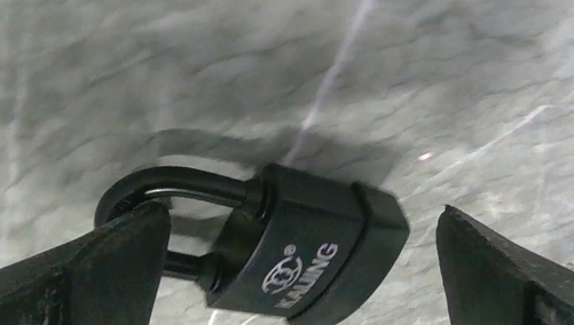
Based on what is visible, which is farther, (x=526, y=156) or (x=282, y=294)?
(x=526, y=156)

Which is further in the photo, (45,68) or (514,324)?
(45,68)

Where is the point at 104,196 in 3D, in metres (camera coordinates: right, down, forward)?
(-0.050, 0.009, 0.141)

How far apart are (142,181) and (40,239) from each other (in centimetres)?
4.3

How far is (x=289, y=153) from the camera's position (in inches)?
6.11

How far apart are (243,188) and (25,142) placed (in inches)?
2.26

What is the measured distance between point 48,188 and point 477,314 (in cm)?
11.7

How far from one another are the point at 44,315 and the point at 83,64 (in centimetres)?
6.1

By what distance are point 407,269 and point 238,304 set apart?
9.2 cm

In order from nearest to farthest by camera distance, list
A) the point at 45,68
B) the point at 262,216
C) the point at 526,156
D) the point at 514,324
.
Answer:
the point at 514,324 → the point at 45,68 → the point at 262,216 → the point at 526,156

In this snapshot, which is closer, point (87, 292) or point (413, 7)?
point (87, 292)

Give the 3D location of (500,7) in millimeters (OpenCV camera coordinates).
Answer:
(61, -45, 137)

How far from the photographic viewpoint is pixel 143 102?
13.2 cm

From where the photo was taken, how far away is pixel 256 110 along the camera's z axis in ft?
0.47

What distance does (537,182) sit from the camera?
19.8 centimetres

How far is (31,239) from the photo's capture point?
15.4 cm

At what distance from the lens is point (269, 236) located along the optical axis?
5.50 inches

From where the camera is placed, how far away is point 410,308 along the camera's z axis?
0.24 meters

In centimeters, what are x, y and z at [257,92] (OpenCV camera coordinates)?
(-0.8, -1.9, 13.7)

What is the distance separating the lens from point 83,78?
123 millimetres

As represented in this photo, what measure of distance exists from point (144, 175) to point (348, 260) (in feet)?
0.21

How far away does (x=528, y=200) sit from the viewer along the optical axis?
0.20 metres

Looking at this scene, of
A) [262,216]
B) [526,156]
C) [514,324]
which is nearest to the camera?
[514,324]
